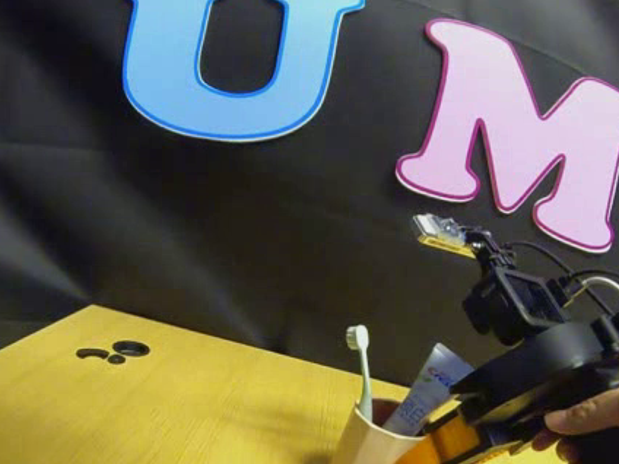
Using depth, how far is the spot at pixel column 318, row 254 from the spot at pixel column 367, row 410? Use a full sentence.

From the spot at pixel column 318, row 254 to the spot at pixel column 367, row 410 it is 13.2 inches.

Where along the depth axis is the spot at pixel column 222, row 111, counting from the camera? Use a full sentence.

The spot at pixel column 222, row 111 is at a depth of 24.8 inches.

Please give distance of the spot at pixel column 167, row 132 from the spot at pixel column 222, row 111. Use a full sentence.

distance from the spot at pixel column 167, row 132 to the spot at pixel column 222, row 111 is roughly 3.5 inches

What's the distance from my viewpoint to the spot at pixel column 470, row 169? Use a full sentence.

The spot at pixel column 470, row 169 sits 25.2 inches from the camera.

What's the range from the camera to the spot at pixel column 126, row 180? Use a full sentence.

From where the picture was taken, the spot at pixel column 126, row 180 is about 26.3 inches away.

